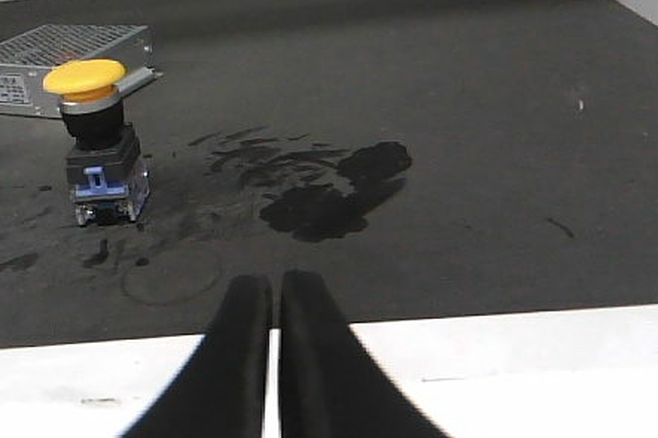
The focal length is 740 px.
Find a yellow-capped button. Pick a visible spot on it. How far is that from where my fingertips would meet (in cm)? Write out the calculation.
Where the fingertips would meet: at (272, 329), depth ≈ 12.0 cm
Yellow-capped button: at (87, 79), depth ≈ 34.1 cm
Ahead = object depth - fingertip depth = 34.1 - 12.0 = 22.1 cm
Right of the fingertips ≈ -8.5 cm
Down from the fingertips ≈ -6.0 cm
Distance = √(ahead² + right² + down²) = √(22.1² + (-8.5)² + (-6.0)²) = 24.4 cm
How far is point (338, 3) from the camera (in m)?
0.723
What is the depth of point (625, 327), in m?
0.220
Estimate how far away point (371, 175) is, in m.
0.381
